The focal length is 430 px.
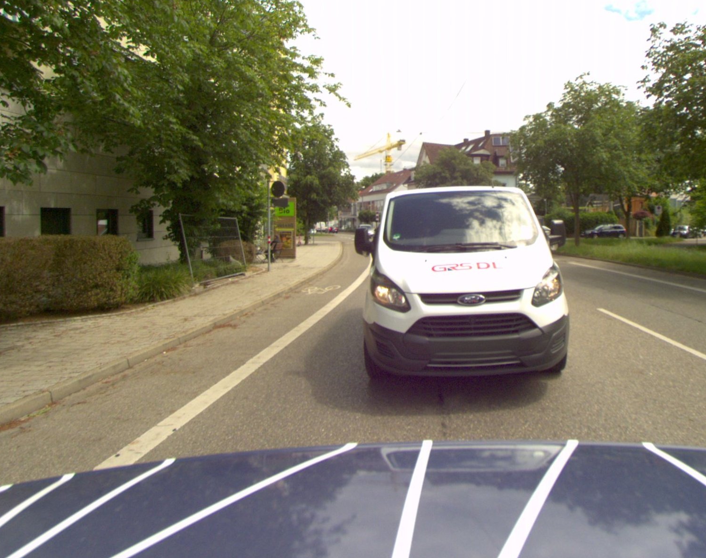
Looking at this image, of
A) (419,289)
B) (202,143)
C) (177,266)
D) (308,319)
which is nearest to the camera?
(419,289)

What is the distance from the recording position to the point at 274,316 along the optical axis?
362 inches

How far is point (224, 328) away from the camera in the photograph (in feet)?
27.0

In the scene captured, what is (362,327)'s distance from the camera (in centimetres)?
403

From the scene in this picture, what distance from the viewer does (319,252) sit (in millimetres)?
26689

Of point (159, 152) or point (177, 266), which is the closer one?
point (159, 152)

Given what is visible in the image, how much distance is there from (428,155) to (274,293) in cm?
5219

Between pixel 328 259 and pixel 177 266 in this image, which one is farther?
pixel 328 259

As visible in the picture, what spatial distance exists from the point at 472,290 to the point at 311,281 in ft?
35.3

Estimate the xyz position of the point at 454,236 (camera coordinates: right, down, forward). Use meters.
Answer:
(1.51, -0.62, 6.33)

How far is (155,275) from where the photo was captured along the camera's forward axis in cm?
1173

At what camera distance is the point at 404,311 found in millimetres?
3479

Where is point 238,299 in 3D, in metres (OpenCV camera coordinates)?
(-2.71, 0.46, 11.17)

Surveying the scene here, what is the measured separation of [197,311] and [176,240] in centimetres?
359

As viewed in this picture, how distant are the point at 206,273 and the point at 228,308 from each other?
283 centimetres

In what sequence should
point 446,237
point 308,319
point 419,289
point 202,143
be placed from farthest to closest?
point 202,143
point 308,319
point 446,237
point 419,289

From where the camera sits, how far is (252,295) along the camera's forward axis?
11559mm

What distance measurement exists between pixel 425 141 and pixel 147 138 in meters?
54.5

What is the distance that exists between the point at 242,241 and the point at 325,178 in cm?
1815

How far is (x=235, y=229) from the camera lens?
17.4 meters

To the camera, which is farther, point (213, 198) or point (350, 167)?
point (350, 167)

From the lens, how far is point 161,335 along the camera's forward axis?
7.94 m

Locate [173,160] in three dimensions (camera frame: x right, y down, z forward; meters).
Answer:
(-3.65, -2.46, 9.39)
